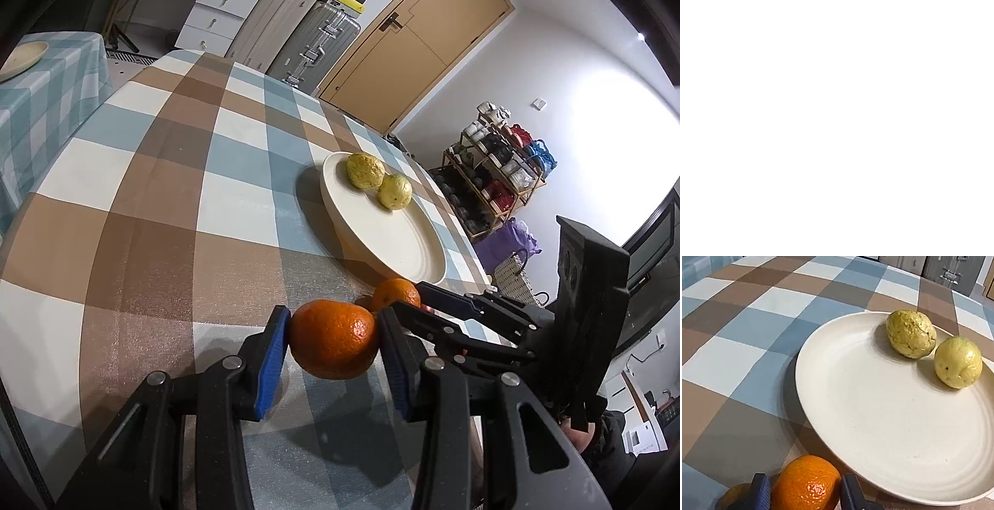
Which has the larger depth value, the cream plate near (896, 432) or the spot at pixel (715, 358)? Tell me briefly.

The spot at pixel (715, 358), by depth.

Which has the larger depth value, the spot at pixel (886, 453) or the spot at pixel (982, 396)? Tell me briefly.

The spot at pixel (982, 396), by depth.

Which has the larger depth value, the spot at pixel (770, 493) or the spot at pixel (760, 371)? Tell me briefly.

The spot at pixel (760, 371), by depth.

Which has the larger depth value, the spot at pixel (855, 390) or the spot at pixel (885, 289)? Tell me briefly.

The spot at pixel (885, 289), by depth.

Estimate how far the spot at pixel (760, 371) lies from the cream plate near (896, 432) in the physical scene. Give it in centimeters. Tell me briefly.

Looks like 12.4 centimetres.

